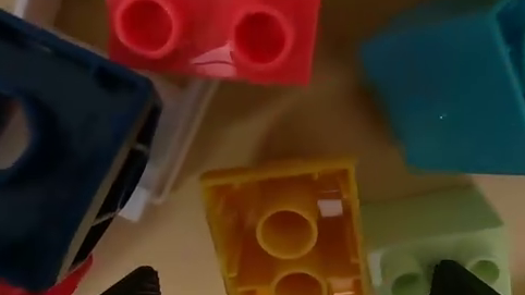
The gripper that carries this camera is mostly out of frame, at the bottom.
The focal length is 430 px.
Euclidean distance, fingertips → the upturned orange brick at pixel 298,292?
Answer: 0.7 cm
